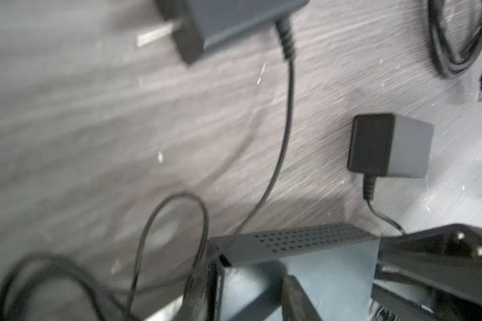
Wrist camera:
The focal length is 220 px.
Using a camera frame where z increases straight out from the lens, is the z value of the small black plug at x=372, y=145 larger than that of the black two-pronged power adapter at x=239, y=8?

yes

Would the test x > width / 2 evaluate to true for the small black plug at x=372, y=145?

yes

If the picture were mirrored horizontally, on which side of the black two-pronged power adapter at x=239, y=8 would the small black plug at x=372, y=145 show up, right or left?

left

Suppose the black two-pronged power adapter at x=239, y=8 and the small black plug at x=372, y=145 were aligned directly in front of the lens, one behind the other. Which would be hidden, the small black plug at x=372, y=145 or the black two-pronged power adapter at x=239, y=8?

the small black plug

